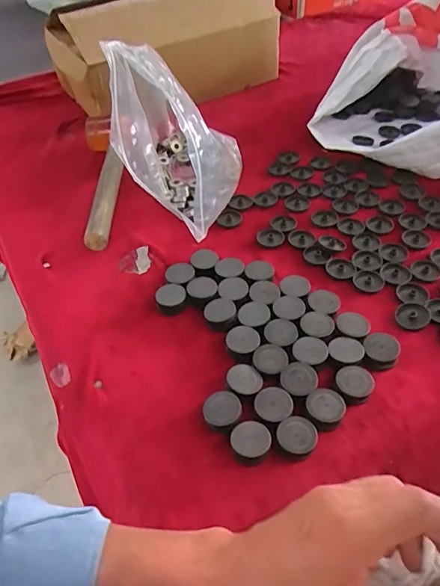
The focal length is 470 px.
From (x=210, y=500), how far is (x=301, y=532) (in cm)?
13.1

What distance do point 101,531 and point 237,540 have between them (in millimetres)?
88

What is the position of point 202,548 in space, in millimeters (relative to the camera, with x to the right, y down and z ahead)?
(-11, 154, 284)

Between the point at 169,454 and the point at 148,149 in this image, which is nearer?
the point at 169,454

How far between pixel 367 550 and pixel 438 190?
515 mm

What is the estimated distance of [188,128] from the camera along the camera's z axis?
0.525 m

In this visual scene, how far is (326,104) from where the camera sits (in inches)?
29.28

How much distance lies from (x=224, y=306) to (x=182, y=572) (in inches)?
10.58

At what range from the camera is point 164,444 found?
40.8 centimetres

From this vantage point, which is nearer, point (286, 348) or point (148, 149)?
point (286, 348)

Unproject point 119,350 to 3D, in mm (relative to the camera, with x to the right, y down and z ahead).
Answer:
(-103, 58, 481)

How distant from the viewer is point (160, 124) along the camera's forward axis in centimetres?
71.1

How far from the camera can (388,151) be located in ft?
2.055

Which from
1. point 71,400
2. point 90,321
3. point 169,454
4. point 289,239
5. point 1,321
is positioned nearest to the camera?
point 169,454

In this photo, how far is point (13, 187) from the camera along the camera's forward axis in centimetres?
90.8

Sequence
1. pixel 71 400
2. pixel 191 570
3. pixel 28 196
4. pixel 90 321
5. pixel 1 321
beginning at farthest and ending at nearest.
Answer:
pixel 1 321 > pixel 28 196 > pixel 90 321 > pixel 71 400 > pixel 191 570

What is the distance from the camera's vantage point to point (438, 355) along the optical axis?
0.460 meters

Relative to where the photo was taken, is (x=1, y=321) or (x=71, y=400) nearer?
(x=71, y=400)

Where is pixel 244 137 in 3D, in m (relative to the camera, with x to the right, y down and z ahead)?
(0.039, -0.251, 0.761)

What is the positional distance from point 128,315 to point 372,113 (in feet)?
1.847

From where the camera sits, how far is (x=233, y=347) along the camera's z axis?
1.510ft

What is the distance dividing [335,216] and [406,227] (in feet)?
0.287

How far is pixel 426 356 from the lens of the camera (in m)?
0.459
